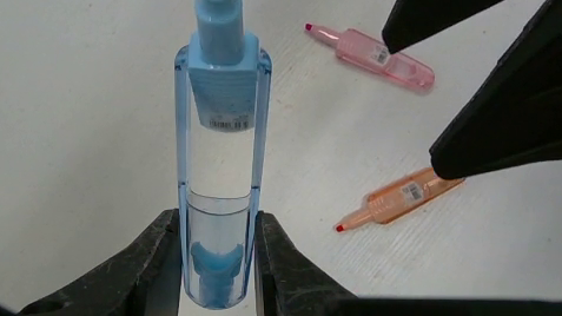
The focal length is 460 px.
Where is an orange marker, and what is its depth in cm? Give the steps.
Location: (411, 191)
Edges: (389, 184), (404, 213)
Size in pixels = √((404 - 389)² + (213 - 184)²) = 33 px
Physical size ≈ 2.7 cm
Distance from the camera = focal length · physical size / size in pixels = 460 · 2.7 / 33 = 37.6 cm
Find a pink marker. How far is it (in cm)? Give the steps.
Location: (356, 48)
Edges: (305, 25), (432, 82)
Size in pixels = √((432 - 305)² + (82 - 25)²) = 139 px
Physical size ≈ 11.7 cm
Distance from the camera = focal length · physical size / size in pixels = 460 · 11.7 / 139 = 38.7 cm
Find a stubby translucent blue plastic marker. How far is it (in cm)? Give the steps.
Location: (223, 72)
Edges: (177, 136), (265, 136)
Size in pixels = 265 - 177 = 88 px
Physical size ≈ 2.5 cm
Distance from the camera = focal length · physical size / size in pixels = 460 · 2.5 / 88 = 13.1 cm
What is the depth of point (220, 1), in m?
0.12
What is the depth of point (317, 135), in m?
0.40
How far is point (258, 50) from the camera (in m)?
0.13
